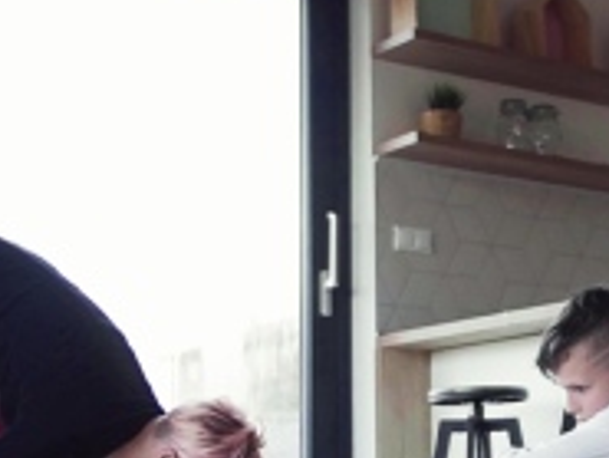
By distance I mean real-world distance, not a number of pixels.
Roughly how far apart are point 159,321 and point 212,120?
0.72 metres

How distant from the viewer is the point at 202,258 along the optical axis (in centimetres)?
478

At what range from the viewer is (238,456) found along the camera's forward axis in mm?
2393

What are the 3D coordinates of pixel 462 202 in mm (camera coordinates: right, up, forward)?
(562, 92, 5124)

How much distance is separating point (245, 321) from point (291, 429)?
0.39 metres

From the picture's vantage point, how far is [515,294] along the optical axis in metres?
5.22

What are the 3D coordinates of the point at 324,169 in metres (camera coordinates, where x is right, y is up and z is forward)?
(0.07, 0.20, 4.98)

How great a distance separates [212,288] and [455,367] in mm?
847

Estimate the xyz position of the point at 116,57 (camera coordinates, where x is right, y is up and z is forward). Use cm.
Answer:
(-60, 55, 477)

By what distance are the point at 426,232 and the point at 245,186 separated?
0.64m

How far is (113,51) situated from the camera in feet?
15.6

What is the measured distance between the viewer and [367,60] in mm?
5035

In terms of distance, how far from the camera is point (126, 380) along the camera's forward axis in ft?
7.90

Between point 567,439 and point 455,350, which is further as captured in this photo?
point 455,350

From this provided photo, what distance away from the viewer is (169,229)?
187 inches

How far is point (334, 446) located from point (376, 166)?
3.14 ft

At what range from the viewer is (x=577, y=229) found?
5.43 meters

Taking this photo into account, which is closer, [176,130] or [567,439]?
[567,439]

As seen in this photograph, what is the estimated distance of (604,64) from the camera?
560 cm

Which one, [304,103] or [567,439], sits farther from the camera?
[304,103]

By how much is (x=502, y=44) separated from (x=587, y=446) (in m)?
3.28
